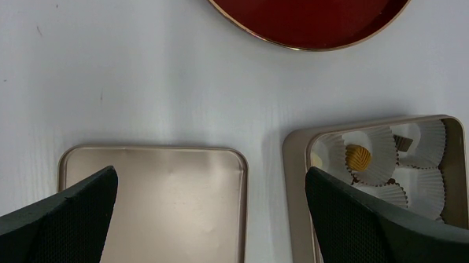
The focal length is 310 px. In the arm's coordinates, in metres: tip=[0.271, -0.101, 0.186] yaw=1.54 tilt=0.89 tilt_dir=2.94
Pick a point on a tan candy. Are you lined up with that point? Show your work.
Tan candy: pixel (358, 156)
Going straight down, the gripper lands at: (178, 154)
Error right in the image ≈ 0.197 m
Error up in the image ≈ -0.004 m
Image right, in the arm's axes = (cos(yaw), sin(yaw)) = (cos(1.54), sin(1.54)) = (0.031, 1.000)
Image up, in the arm's axes = (-sin(yaw), cos(yaw)) = (-1.000, 0.031)
Move = error right × image right + error up × image up = 0.197 × (0.031, 1.000) + (-0.004) × (-1.000, 0.031) = (0.010, 0.197) m
Target = tip + move = (0.271, -0.101) + (0.010, 0.197) = (0.281, 0.096) m
Distance to move = √(0.010² + 0.197²) = 0.197 m
Lined up (within 0.02 m)? 0.197 ≥ 0.02, so no
